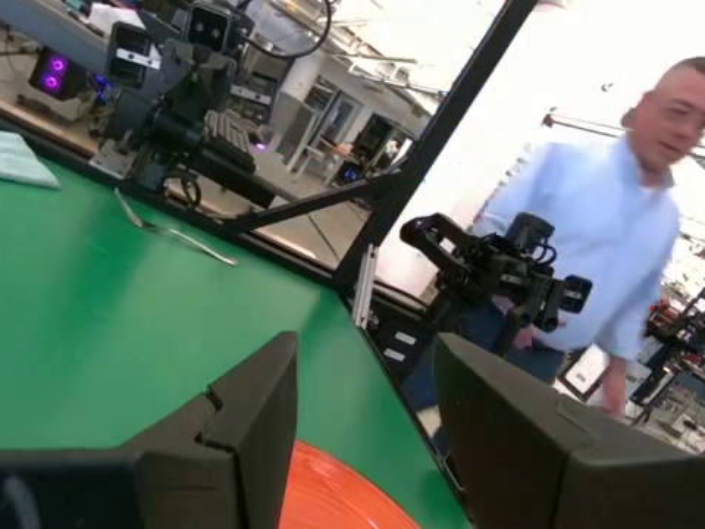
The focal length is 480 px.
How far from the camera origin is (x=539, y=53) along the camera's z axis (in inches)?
131.93

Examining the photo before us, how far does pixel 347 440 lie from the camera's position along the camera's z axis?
0.413 m

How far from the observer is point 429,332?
1.030 metres

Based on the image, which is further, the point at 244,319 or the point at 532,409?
the point at 244,319

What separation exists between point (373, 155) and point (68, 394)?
13.671 feet

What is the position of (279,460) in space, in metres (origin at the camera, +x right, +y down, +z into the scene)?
(-0.013, 0.034, 0.082)

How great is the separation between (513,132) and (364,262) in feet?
9.947

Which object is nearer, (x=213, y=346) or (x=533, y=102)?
(x=213, y=346)

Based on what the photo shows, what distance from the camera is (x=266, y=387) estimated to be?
0.076 m

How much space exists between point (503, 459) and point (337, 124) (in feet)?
14.044

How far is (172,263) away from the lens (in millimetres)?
512

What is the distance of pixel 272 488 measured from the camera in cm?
7.7

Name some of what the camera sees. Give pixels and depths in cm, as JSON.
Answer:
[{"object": "light blue shirt", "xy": [614, 221], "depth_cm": 104.5}]

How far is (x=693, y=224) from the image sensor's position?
3.671 metres

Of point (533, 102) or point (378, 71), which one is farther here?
point (378, 71)

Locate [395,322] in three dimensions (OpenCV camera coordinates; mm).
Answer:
(90, 123, 1017)

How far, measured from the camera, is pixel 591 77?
3.489 meters

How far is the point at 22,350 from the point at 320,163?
408.3 cm
